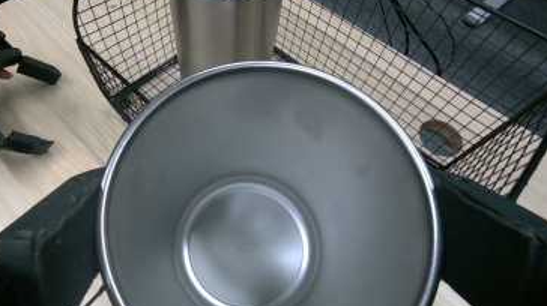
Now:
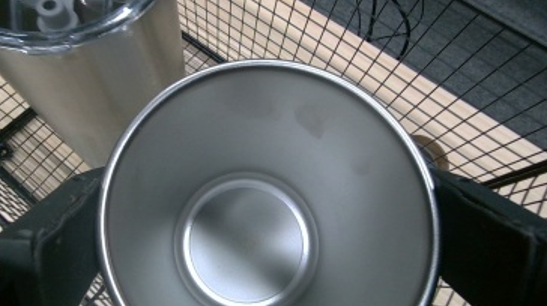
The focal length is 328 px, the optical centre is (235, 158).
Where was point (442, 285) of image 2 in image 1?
hidden
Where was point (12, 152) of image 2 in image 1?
[130, 103]
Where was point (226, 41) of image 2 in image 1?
[286, 39]
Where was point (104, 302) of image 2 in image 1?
hidden
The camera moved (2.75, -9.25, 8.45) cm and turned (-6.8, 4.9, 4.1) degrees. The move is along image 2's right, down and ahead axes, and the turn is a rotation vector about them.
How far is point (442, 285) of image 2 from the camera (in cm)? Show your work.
Match in image 1: hidden, so can't triangulate
Estimated depth ≈ 26.2 cm
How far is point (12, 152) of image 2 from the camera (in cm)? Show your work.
Match in image 1: (130, 103)
Lens distortion: small
Without the rotation = (130, 103) rotated by (6.8, -4.9, -4.1) degrees = (89, 69)
Parallax in y = 69 - 152 = -83 px
Pixels from centre = 69 - 158 = -89 px
Depth = (focal length × move down - pixels from centre × move ahead) / parallax = (328 × (-9.25) - (-89) × 8.45) / (-83) = (-3034 - (-752.05)) / (-83) = -2281.95 / (-83) = 27.5 cm
